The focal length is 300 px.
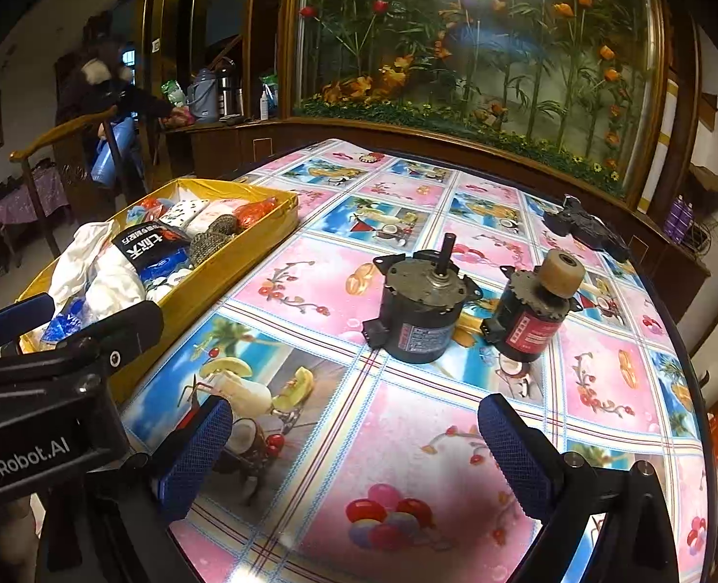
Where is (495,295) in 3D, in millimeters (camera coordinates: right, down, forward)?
(149, 3, 304)

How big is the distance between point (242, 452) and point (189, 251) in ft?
0.689

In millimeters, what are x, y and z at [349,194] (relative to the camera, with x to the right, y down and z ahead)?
(-16, -160, 478)

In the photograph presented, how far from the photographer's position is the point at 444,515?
0.455 ft

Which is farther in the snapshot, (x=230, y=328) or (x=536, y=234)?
(x=536, y=234)

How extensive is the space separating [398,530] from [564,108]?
61.35 inches

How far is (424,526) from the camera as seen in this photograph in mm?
134

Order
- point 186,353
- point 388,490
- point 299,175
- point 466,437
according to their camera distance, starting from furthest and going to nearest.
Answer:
point 299,175 → point 186,353 → point 466,437 → point 388,490

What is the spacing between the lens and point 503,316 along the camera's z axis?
0.766ft

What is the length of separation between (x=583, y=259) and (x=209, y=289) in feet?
1.787

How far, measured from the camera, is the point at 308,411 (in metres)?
0.191

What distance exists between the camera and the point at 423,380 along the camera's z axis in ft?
0.715

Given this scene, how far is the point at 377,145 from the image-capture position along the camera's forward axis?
4.278 ft

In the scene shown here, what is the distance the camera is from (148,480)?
5.1 cm

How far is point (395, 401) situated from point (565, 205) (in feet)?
2.010

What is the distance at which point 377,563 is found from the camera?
11.5cm

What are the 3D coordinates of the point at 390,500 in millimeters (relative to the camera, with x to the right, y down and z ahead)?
(19, 124, 147)

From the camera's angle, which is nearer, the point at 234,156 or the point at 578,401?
the point at 578,401

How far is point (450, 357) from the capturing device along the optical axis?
0.776ft

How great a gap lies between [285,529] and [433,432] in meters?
0.116

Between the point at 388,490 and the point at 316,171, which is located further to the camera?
the point at 316,171

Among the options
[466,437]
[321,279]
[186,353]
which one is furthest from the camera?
[321,279]

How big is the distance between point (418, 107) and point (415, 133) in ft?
0.544
